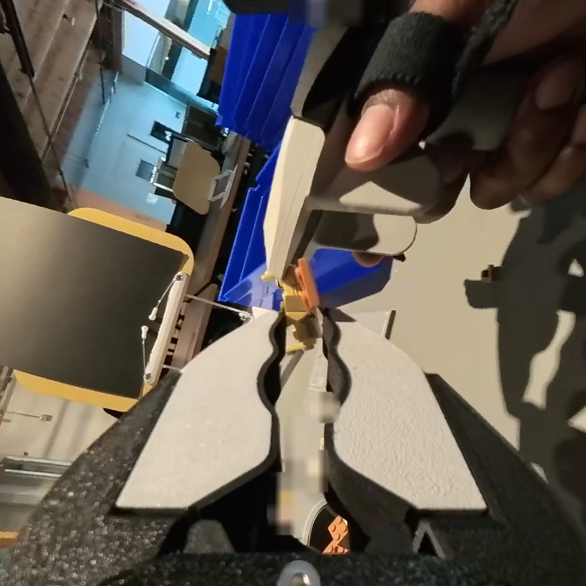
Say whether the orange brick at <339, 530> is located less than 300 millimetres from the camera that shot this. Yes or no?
yes
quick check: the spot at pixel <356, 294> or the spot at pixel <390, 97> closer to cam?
the spot at pixel <390, 97>
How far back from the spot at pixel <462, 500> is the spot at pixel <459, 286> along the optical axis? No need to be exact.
216 millimetres
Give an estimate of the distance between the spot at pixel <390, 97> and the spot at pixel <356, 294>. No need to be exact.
293 millimetres
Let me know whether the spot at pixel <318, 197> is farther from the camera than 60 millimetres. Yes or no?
yes
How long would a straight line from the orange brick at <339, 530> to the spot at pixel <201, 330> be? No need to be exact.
1658 millimetres
